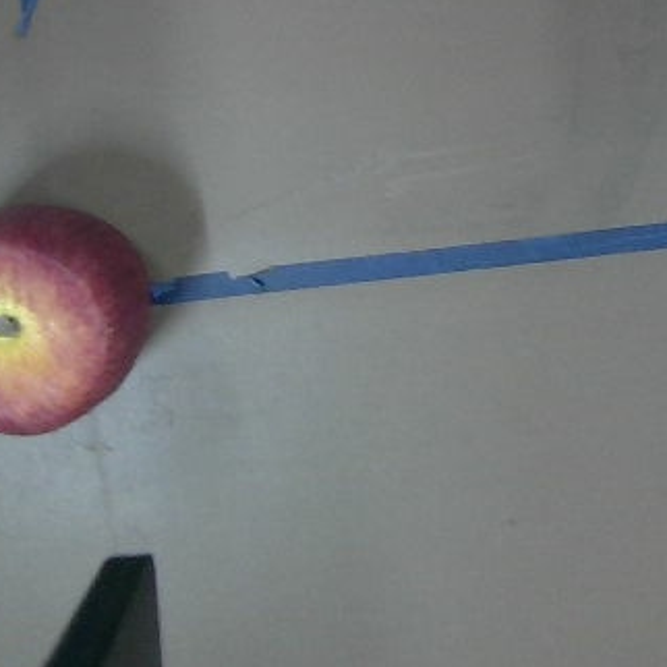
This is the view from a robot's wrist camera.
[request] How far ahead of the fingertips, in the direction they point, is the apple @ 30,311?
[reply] around 142 millimetres
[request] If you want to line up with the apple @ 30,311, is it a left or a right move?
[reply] left
